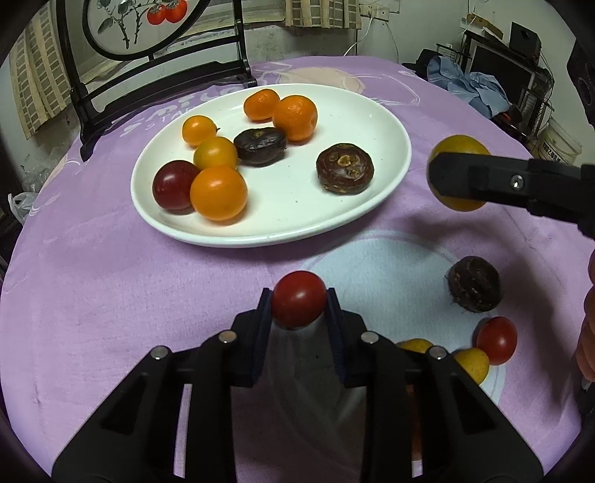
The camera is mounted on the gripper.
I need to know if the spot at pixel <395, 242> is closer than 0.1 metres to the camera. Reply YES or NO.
NO

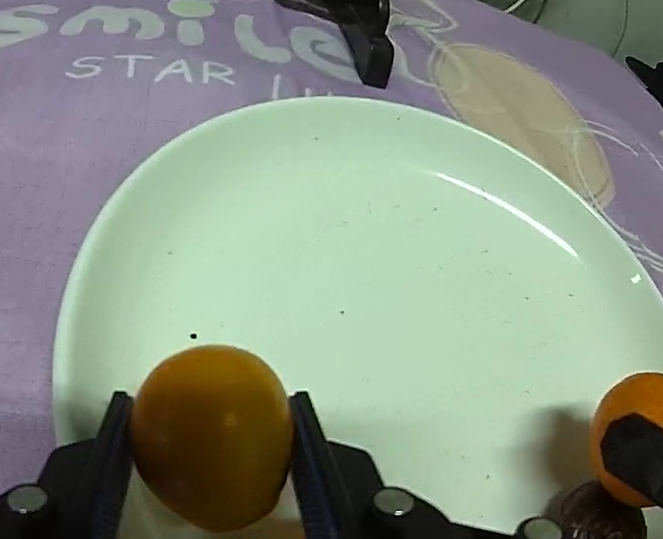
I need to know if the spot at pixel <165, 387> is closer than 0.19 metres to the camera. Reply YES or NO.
YES

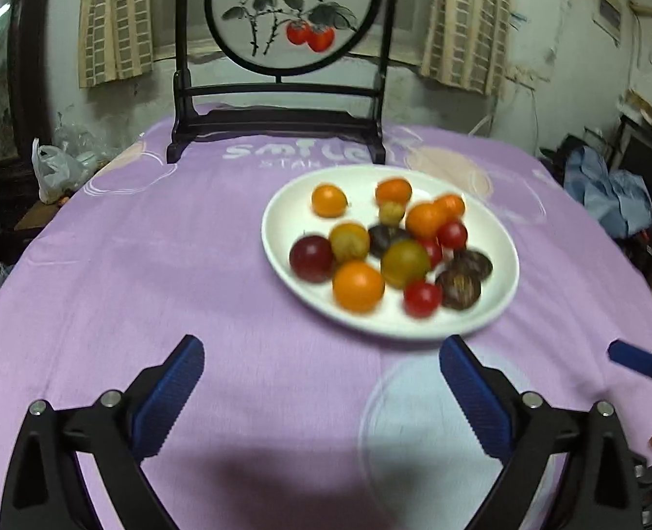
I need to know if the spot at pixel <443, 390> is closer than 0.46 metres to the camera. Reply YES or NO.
YES

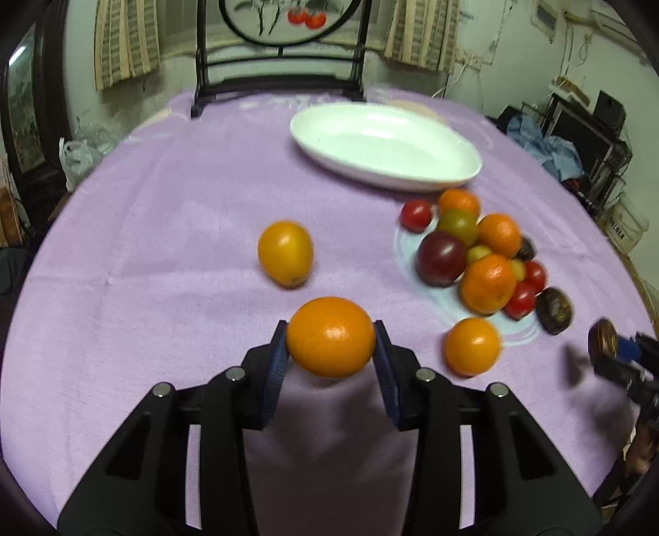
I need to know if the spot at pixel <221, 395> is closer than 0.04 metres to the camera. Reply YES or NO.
NO

